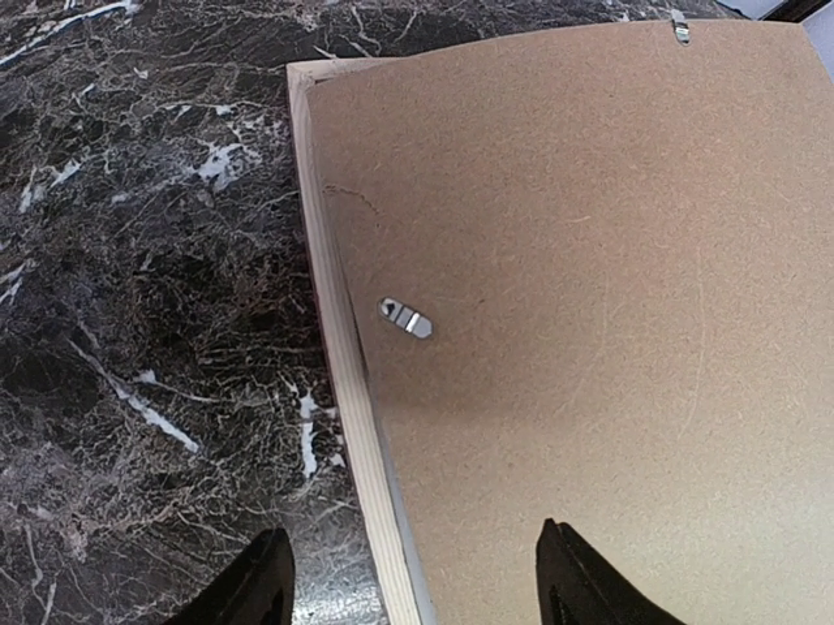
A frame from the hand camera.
Pointing the fingers straight at the small metal clip at <398, 313> calls for a shift of 0.6 cm to the left and 1.2 cm up.
Relative to the camera, the small metal clip at <398, 313> sits at a depth of 18.6 cm.
